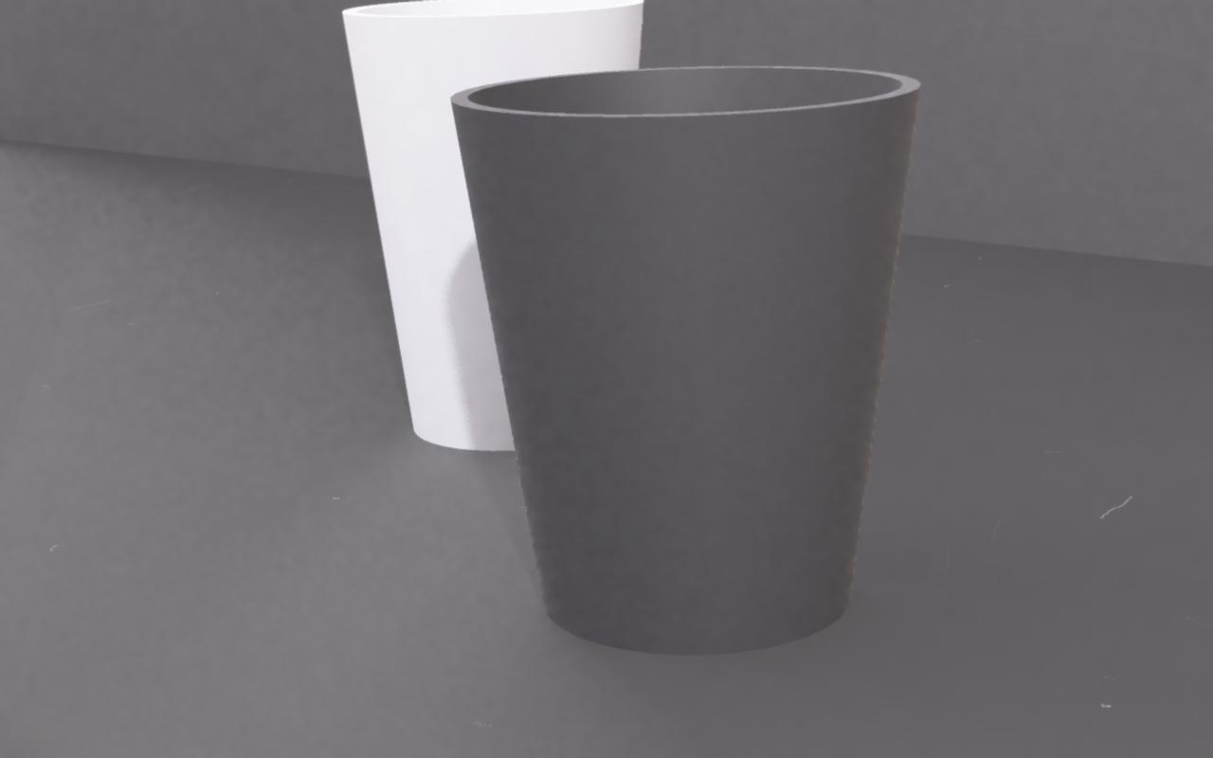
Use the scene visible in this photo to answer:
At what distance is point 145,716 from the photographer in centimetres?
31.3

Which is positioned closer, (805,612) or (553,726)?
(553,726)

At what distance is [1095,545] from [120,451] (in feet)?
0.76

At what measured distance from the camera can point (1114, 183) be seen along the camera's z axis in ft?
2.14

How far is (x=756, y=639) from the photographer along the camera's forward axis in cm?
33.1

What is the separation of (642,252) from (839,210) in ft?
0.11

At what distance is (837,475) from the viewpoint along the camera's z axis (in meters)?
0.33

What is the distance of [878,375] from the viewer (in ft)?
1.10

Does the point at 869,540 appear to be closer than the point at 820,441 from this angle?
No

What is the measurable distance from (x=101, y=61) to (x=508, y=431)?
0.65 meters

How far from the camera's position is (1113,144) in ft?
2.13

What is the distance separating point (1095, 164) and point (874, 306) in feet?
1.18

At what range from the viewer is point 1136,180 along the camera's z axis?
64.8cm

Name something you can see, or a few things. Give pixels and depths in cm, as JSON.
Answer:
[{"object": "cup", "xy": [691, 335], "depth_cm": 30.9}]

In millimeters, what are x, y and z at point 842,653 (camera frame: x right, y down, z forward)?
(40, 47, 329)

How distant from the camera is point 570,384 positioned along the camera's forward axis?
31.9 centimetres

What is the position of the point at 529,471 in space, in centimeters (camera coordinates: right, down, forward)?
(-1.4, 1.6, 33.8)

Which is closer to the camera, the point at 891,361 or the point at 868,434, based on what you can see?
the point at 868,434
